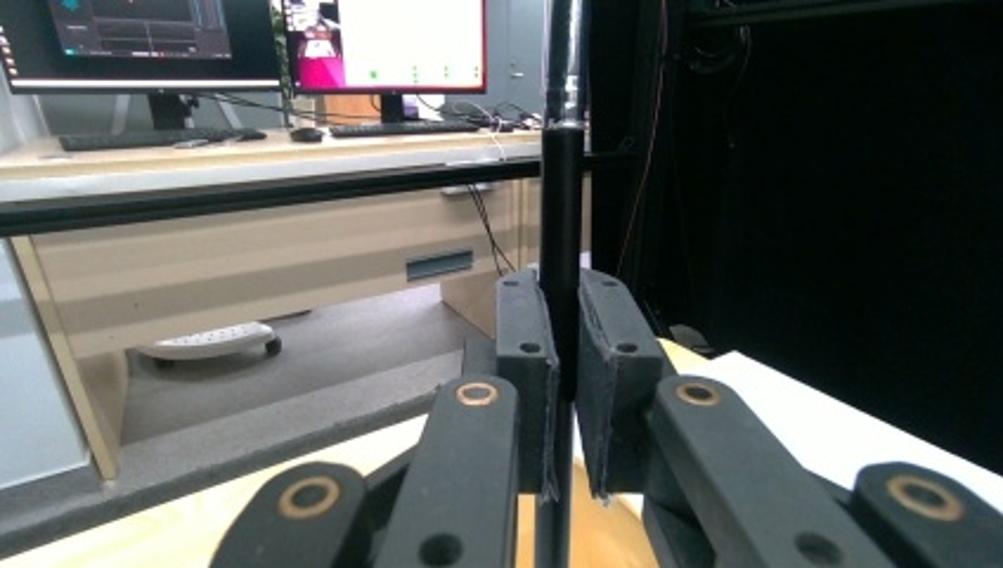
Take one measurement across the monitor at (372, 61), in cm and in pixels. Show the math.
True size ~ 61.1 cm
Opposite edges: (289, 61), (486, 61)
Size in pixels = 486 - 289 = 197 px
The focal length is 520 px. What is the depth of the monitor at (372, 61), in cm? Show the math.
Depth = focal length * true size / size in pixels = 520 * 61.1 / 197 = 161.3 cm
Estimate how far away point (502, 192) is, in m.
1.539
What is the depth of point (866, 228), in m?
1.081
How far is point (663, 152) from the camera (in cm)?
134.4
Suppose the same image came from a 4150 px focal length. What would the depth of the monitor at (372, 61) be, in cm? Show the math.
Depth = focal length * true size / size in pixels = 4150 * 61.1 / 197 = 1287.1 cm
